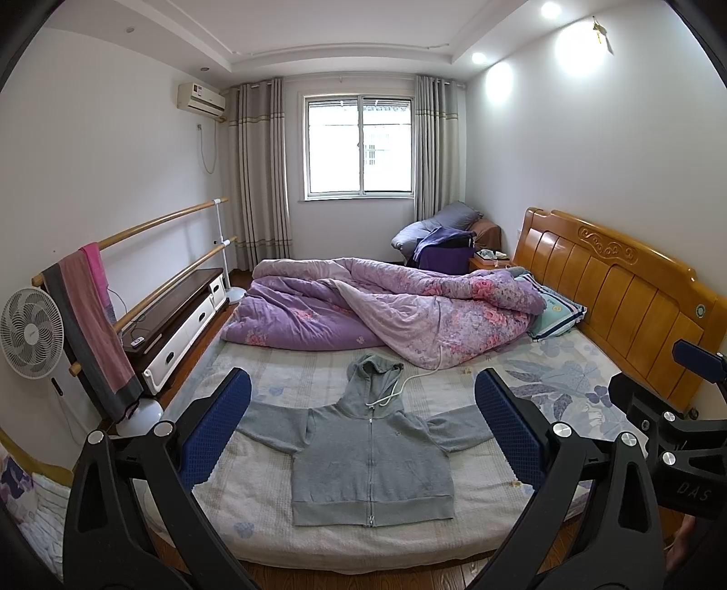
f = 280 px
Input: Give an estimate of the distance between the bed at (282, 513) and the spot at pixel (520, 105).
Output: 3.05 m.
Input: How far back from the lens is the hood at (374, 370)?
Output: 1.10 m.
Input: Can you tell how far the white drawcord at (386, 398) is from the camera?
Output: 0.97 m.
Input: Along the viewing direction, how far away is the bed at (282, 513)?
Output: 0.55 m.
